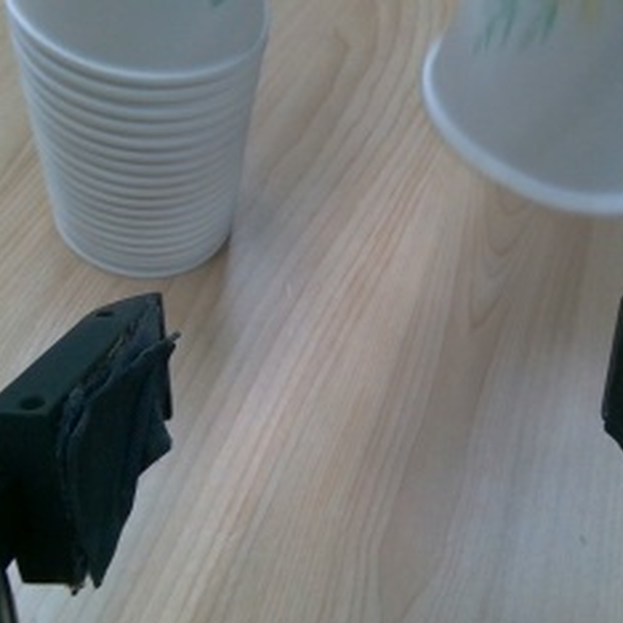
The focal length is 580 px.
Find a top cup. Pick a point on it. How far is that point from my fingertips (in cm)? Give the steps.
Where the fingertips would meet: pixel (379, 358), depth: about 11.4 cm
Top cup: pixel (163, 43), depth: about 14.3 cm
Forward = object depth - fingertip depth = 14.3 - 11.4 = 2.9 cm
Right of the fingertips: about -5.1 cm
Down from the fingertips: about -7.6 cm
Distance = sqrt(forward^2 + right^2 + down^2) = sqrt(2.9^2 + (-5.1)^2 + (-7.6)^2) = 9.6 cm
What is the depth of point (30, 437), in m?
0.062
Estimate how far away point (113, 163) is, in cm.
17.4
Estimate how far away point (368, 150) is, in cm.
29.3
